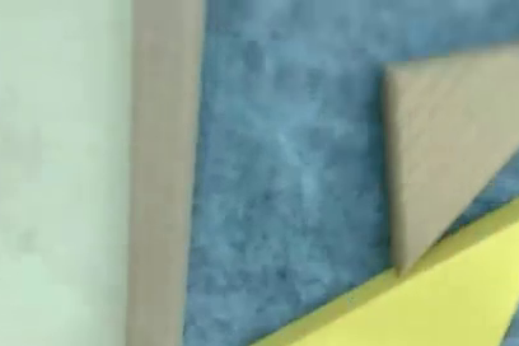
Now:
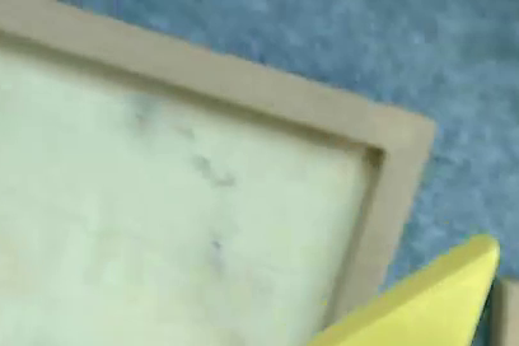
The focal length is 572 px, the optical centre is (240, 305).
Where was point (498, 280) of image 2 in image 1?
[381, 67]
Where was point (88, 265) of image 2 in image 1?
out of view
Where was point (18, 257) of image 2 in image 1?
out of view
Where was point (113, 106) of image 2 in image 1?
out of view
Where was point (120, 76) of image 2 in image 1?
out of view
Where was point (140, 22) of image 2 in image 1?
out of view
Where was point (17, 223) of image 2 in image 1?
out of view
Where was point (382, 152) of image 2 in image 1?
out of view
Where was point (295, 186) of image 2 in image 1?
out of view
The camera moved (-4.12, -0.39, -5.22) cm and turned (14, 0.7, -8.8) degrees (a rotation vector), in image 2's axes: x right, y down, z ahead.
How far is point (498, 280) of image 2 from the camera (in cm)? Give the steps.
Same point in image 1: (381, 67)
Lens distortion: small
Corrected for the turn = (381, 67) rotated by (-14, -0.7, 8.8) degrees = (387, 240)
Disparity in x = 387 - 498 = -111 px
Pixels from centre = 387 - 240 = 147 px
Depth = (focal length · move right - pixels from centre · move ahead) / disparity = (572 · (-4.12) - 147 · (-5.22)) / (-111) = (-2356.64 - (-767.34)) / (-111) = -1589.3 / (-111) = 14.3 cm
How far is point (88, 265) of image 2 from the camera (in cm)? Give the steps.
Same point in image 1: out of view, so can't triangulate
Depth ≈ 15.0 cm
